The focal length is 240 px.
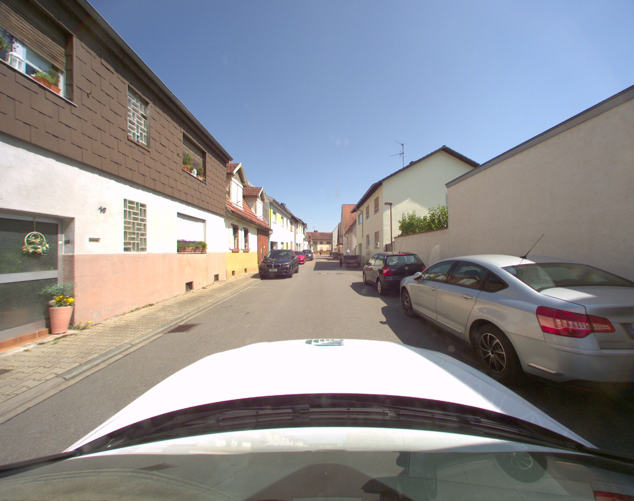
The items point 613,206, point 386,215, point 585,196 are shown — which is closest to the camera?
point 613,206

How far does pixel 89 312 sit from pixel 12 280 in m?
1.28

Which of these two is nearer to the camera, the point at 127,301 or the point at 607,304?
the point at 607,304

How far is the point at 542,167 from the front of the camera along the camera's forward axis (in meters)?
5.06

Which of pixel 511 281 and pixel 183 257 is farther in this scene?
pixel 183 257

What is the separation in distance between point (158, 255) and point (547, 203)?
9643 millimetres

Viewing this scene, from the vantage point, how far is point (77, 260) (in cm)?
451

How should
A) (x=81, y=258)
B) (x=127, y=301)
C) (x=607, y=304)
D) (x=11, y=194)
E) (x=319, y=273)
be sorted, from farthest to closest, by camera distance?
(x=319, y=273), (x=127, y=301), (x=81, y=258), (x=11, y=194), (x=607, y=304)

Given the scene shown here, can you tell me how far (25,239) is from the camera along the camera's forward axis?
3.92 m

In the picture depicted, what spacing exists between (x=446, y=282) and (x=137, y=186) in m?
7.41

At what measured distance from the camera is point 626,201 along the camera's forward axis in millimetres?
3704

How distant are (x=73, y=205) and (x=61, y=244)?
0.74 m

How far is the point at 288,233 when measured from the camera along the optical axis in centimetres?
3044

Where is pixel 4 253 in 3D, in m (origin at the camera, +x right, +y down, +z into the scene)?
(-4.84, 0.06, 3.61)

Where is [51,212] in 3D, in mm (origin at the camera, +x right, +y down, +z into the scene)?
(-4614, -613, 4051)

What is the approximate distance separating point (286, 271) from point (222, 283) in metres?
3.30

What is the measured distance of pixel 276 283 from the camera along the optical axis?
1093 cm

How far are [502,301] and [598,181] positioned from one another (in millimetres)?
3433

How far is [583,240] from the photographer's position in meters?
4.32

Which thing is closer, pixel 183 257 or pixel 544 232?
pixel 544 232

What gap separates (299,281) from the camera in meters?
11.4

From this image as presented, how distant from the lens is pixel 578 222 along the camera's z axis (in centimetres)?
437

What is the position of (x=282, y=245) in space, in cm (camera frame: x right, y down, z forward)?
(-452, -37, 2780)
